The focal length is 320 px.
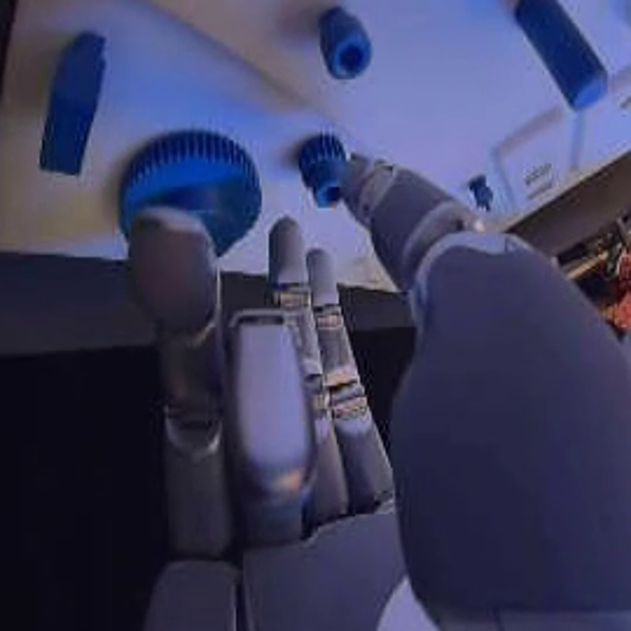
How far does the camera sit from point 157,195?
4.69 inches

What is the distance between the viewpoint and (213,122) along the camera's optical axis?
0.114 metres

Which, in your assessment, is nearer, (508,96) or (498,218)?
(508,96)

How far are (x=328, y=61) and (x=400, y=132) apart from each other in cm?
7.7

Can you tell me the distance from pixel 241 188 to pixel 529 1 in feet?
0.420

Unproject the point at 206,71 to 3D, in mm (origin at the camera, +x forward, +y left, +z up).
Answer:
(95, 40, 64)

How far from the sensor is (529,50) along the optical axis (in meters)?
0.100

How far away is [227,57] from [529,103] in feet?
0.511

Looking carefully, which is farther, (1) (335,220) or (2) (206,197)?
(1) (335,220)

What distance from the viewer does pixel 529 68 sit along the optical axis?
11.1 cm

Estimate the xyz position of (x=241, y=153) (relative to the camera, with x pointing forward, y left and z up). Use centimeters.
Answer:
(12.9, 3.3, 5.4)

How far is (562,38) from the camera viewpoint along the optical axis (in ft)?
0.225

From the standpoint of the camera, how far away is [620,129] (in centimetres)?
16.4

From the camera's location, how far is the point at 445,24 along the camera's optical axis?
0.292 feet

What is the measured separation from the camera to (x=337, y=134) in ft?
0.450

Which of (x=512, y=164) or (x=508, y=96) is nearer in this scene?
(x=508, y=96)

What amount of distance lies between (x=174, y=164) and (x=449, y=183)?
171 millimetres

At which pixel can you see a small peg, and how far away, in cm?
[323, 160], 13.3 cm
